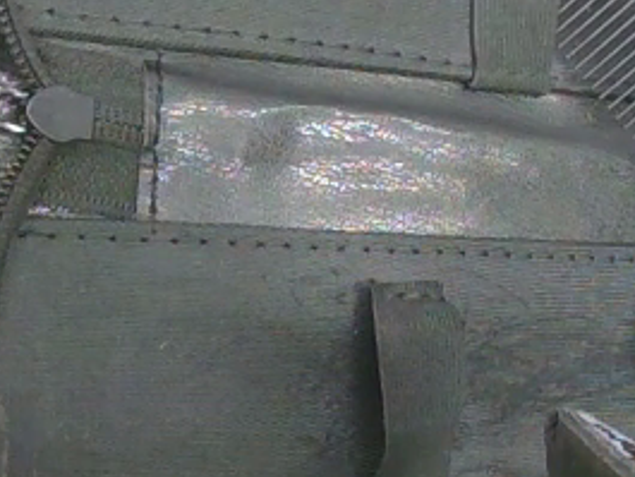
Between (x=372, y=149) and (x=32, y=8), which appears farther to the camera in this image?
(x=372, y=149)

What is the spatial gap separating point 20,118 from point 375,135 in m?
0.07

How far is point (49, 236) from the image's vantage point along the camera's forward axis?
0.517 ft

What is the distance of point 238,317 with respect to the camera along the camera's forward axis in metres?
0.17

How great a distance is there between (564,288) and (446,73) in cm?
5.0

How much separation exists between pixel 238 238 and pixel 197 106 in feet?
0.08

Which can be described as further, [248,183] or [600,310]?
[600,310]

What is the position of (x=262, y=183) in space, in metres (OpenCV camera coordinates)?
(-0.010, -0.010, 0.171)

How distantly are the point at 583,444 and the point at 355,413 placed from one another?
0.176ft

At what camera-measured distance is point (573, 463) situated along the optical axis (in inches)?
5.17

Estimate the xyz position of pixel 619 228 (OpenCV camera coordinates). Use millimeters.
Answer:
(65, -2, 200)

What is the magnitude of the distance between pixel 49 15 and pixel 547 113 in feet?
0.33

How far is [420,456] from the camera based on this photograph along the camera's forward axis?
173mm

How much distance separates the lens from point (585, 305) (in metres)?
0.19

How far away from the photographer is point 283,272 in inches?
6.74

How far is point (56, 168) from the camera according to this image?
15.9 centimetres

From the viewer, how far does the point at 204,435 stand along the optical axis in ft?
0.53

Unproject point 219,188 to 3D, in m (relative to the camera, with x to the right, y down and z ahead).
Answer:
(-0.017, -0.009, 0.168)

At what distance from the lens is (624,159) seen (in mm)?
203

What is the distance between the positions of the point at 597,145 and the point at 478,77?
32 millimetres

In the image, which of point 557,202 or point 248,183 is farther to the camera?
point 557,202
